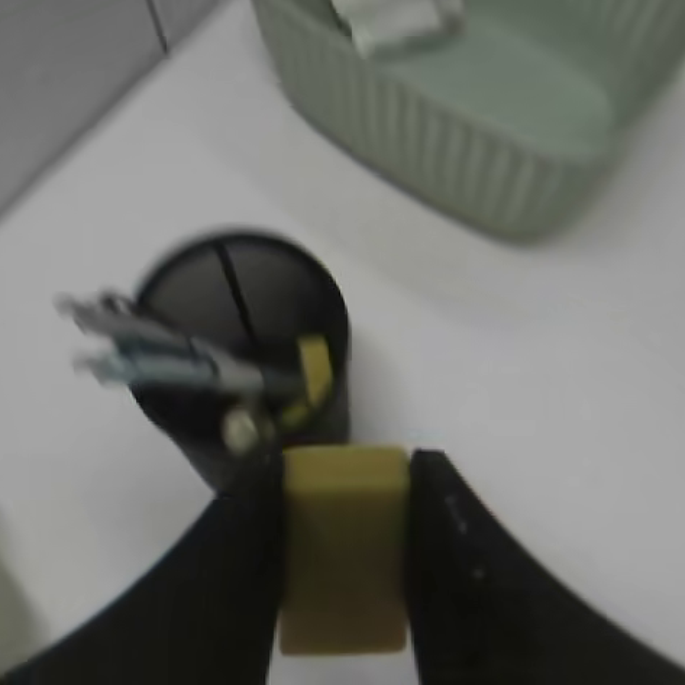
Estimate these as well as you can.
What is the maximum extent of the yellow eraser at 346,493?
3.4 centimeters.

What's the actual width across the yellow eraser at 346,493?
1.8 centimeters.

